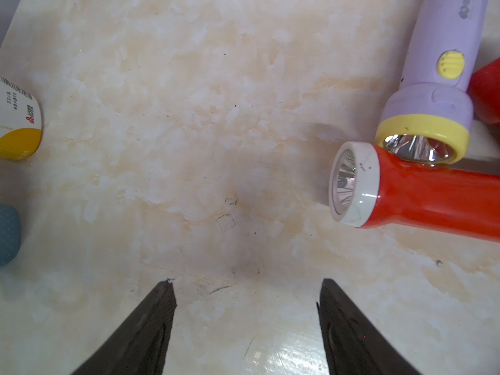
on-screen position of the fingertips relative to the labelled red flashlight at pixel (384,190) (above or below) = below
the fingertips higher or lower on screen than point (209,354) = higher
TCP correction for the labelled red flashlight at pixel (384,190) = right: 7.2 cm; up: 2.7 cm
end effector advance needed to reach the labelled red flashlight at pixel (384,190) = 3.5 cm
